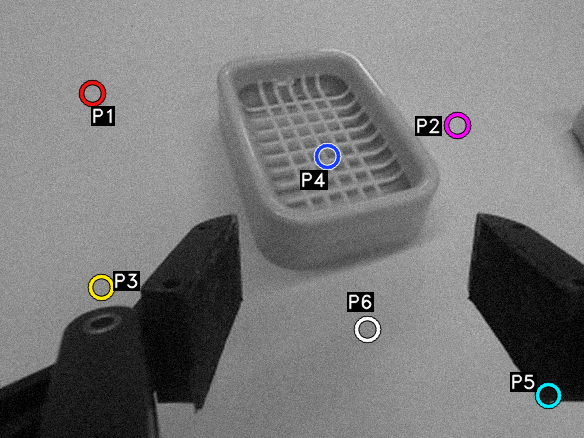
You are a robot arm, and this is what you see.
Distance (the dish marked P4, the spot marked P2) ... 10.0 centimeters
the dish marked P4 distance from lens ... 21.0 centimeters
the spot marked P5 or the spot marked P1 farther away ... The spot marked P1
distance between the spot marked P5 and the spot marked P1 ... 27.0 centimeters
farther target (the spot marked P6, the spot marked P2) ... The spot marked P2
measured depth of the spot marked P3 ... 17.2 centimeters
